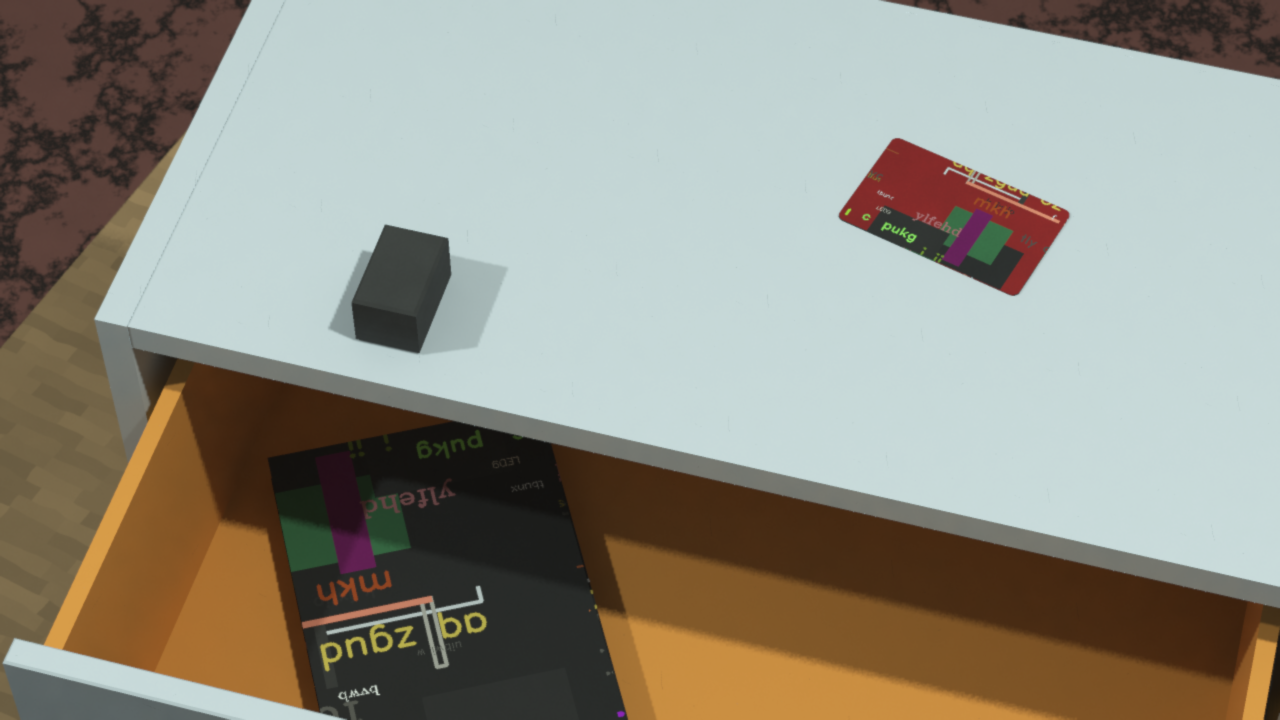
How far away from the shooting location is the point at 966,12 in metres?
3.029

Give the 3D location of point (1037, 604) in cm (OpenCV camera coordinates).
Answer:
(18.0, 11.0, 136.6)

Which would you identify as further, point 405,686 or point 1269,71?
point 1269,71

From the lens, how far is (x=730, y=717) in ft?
4.364

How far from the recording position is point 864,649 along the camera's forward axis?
53.20 inches

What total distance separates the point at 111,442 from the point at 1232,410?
827mm

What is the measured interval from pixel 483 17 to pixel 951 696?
370 millimetres

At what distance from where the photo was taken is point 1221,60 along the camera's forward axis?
9.806ft

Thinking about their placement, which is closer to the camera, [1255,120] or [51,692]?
[51,692]

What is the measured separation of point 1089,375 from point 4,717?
0.752 m

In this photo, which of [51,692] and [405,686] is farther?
[405,686]

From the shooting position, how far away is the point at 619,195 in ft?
4.282

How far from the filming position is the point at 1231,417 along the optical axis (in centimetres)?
123.3

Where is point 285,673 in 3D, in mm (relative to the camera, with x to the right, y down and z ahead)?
(-158, 139, 1344)

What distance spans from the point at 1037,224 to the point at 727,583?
0.723 ft

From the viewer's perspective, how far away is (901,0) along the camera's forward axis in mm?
3039

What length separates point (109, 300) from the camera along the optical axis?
4.166 feet
